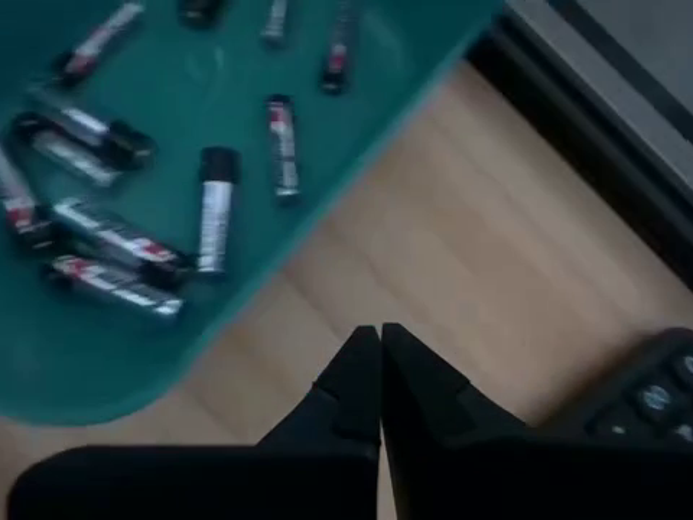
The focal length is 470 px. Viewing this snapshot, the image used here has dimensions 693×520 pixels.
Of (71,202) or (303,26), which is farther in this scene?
(303,26)

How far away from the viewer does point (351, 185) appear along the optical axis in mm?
200

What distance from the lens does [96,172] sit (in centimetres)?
18.0

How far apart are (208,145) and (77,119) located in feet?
0.171

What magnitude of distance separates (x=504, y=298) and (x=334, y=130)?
101 mm

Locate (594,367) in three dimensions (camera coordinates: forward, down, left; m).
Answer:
(0.204, 0.046, -0.104)

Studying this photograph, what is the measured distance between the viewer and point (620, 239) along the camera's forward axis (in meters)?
0.218

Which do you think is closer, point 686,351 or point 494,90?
point 686,351

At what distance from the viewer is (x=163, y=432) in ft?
0.558

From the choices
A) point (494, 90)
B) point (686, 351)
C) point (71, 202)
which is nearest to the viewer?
point (71, 202)

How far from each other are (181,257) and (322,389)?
12.1 centimetres

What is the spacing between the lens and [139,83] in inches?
7.56

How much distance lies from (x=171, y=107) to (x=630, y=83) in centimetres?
21.2

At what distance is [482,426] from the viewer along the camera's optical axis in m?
0.062

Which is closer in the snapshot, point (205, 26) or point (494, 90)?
point (205, 26)

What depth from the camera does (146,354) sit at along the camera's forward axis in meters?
0.172

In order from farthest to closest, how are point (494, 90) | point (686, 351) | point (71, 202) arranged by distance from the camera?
point (494, 90) > point (686, 351) > point (71, 202)

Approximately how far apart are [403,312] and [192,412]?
91 mm

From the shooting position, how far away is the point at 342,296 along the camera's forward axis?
19.1 cm

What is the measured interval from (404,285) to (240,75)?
114mm

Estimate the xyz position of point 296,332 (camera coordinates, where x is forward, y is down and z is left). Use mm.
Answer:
(185, 29, 20)

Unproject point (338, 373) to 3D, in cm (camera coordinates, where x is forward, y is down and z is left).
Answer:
(7.9, 1.9, 0.1)

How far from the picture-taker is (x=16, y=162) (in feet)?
0.583
